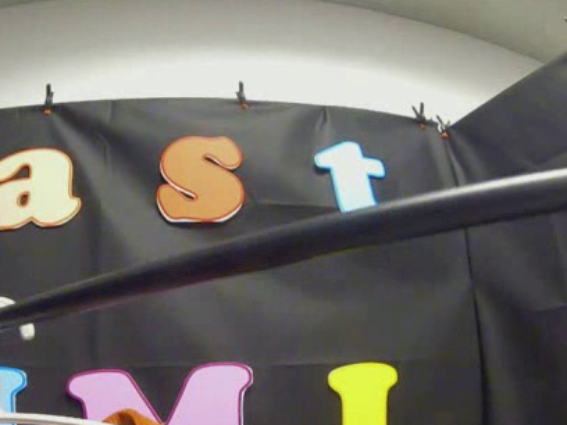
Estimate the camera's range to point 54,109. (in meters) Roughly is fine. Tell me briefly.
Close to 1.06 m.

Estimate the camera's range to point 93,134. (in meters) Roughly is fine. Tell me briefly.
Close to 1.05 m.

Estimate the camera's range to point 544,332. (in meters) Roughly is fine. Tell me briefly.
Close to 0.95 m.

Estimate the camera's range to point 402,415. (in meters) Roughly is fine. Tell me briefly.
Close to 0.88 m.

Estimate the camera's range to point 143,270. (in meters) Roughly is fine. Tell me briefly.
Close to 0.22 m.

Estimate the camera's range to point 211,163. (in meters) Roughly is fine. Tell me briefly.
Close to 1.08 m.

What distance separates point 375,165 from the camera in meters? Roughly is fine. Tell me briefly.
Estimated at 1.25 m.

